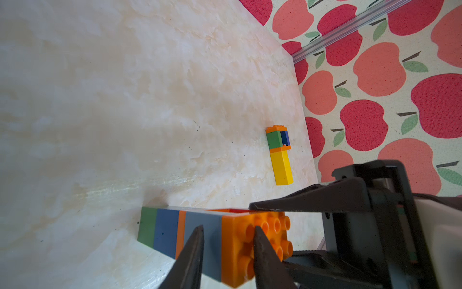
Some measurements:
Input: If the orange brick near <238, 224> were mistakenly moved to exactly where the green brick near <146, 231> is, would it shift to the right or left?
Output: left
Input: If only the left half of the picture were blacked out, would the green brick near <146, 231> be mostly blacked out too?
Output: yes
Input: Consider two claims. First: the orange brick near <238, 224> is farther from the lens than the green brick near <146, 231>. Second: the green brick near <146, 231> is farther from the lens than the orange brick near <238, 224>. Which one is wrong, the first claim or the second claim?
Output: the first claim
